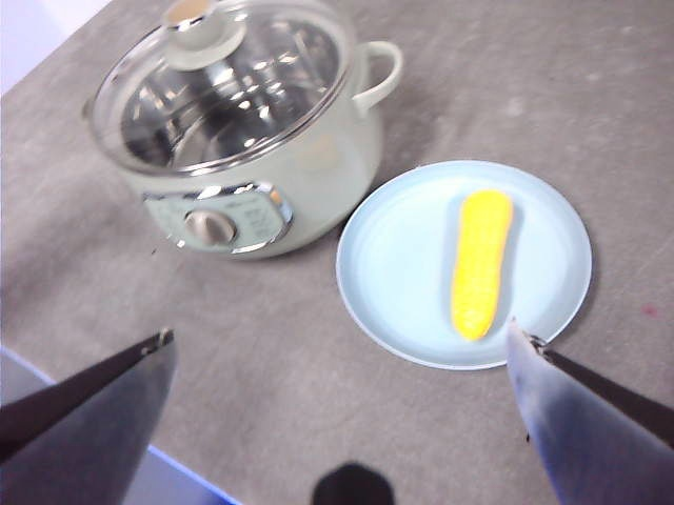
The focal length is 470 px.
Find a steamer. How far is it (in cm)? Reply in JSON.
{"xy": [317, 158], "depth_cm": 37.4}
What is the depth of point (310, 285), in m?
0.43
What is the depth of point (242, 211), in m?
0.37
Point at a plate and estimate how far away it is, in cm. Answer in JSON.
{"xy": [400, 264], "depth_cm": 41.7}
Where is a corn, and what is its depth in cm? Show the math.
Location: (481, 264)
Edge pixels: (456, 261), (502, 267)
Span in pixels = √((502 − 456)² + (267 − 261)²) = 46 px
True span ≈ 3.5 cm
Depth = focal length × true span / span in pixels = 470 × 3.5 / 46 = 35.8 cm
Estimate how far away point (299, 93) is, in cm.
50.3
